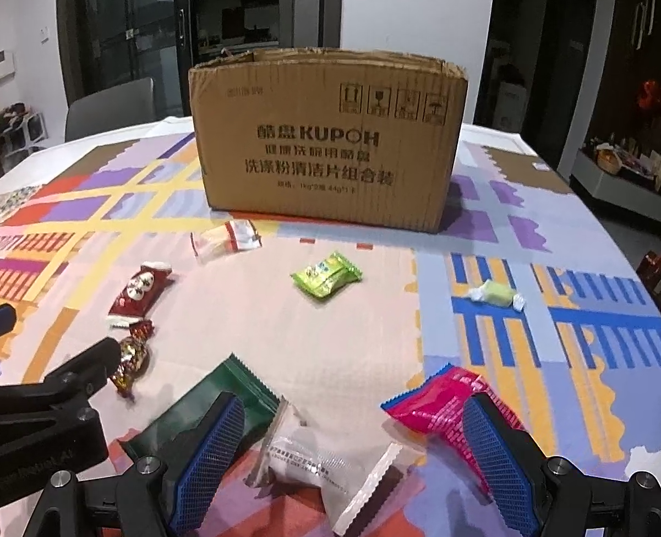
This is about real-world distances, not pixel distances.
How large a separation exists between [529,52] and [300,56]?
11.665 feet

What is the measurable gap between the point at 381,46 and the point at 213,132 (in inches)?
48.12

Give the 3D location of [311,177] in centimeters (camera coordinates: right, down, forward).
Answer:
(-1.8, -8.1, 29.4)

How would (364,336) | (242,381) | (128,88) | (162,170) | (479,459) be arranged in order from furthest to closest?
(128,88), (162,170), (364,336), (242,381), (479,459)

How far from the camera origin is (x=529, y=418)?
16.7 cm

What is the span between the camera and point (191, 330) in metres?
0.223

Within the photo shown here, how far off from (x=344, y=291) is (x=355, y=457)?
0.133m

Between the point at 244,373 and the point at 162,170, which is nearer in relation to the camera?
the point at 244,373

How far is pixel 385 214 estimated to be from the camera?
11.97 inches

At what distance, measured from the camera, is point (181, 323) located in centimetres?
22.8

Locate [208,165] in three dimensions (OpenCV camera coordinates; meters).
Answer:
(-0.118, -0.101, 0.304)

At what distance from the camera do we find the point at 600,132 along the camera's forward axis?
1722 millimetres

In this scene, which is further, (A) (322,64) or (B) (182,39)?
(B) (182,39)

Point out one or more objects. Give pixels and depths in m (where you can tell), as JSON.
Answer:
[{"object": "small green candy", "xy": [495, 295], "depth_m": 0.237}, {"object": "clear white packet", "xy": [327, 462]}, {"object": "light green packet", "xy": [327, 275], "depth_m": 0.247}, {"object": "dark green packet", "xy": [200, 396], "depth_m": 0.176}, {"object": "open cardboard box", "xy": [327, 143], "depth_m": 0.269}, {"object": "pink packet", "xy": [437, 405], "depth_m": 0.154}]

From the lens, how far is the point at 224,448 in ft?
0.302

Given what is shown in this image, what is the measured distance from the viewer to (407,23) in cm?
107.9

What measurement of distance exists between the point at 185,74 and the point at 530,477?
6.057 ft

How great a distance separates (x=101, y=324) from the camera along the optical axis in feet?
0.741
